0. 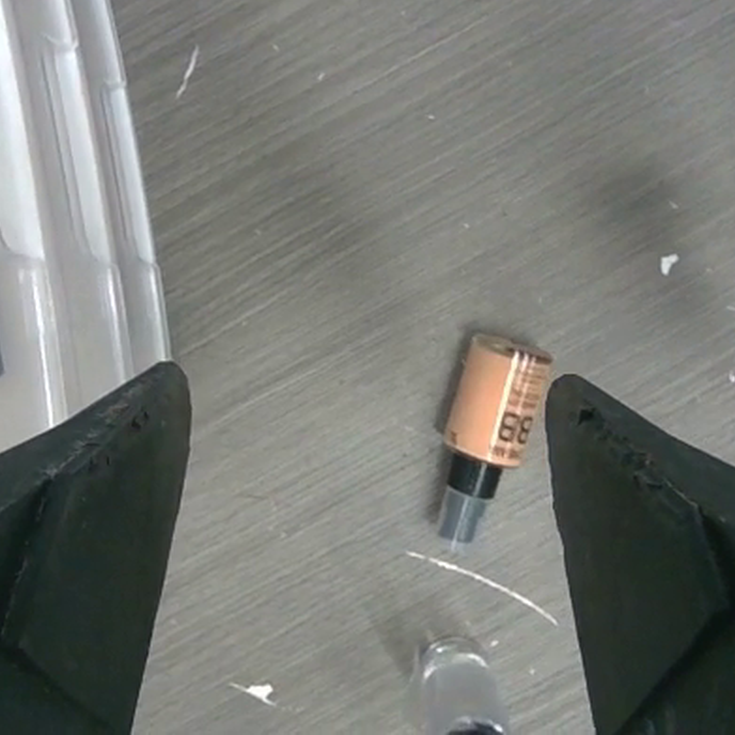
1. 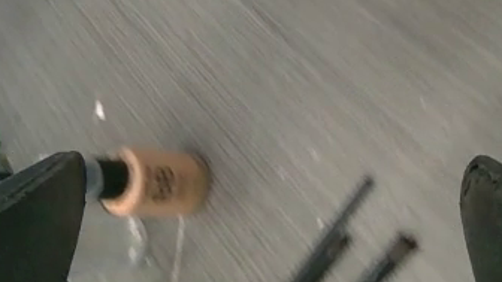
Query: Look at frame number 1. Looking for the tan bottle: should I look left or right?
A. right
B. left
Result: B
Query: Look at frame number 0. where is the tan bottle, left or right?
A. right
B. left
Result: A
